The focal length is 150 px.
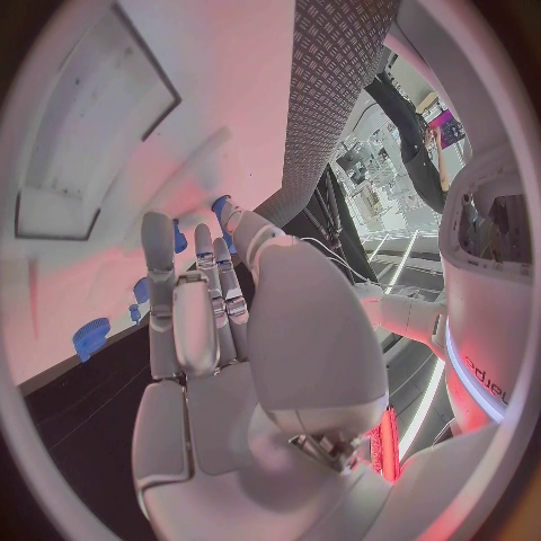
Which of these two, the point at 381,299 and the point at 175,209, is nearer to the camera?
the point at 175,209

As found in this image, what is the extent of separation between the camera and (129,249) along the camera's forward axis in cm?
9.3

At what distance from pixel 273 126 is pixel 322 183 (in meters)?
0.55

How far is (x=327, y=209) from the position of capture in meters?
0.63

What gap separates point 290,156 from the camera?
16.4 centimetres

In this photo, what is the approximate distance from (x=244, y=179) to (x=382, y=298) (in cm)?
44.7

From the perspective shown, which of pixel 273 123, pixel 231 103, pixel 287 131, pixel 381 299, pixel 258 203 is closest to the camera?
pixel 231 103

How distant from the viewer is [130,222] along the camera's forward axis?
0.08m

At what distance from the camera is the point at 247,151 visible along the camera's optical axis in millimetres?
110

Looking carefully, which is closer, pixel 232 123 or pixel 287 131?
pixel 232 123

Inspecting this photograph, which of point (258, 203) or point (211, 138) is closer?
point (211, 138)

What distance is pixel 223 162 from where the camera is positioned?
0.334 ft

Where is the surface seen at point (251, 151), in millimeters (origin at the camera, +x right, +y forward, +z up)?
(-11, 113, 79)

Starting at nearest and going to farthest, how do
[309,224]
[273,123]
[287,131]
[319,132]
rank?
[273,123]
[287,131]
[319,132]
[309,224]

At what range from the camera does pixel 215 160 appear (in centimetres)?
9.4

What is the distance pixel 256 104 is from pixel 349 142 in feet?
9.95

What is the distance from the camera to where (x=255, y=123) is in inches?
3.51

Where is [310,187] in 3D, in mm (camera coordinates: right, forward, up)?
(111, 346, 162)

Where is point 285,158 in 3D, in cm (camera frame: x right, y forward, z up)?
(2.4, 16.2, 10.5)

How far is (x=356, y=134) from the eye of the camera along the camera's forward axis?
179.5 cm

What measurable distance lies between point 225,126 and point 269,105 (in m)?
0.03

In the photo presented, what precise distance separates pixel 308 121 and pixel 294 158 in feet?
0.18

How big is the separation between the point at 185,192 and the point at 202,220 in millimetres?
48
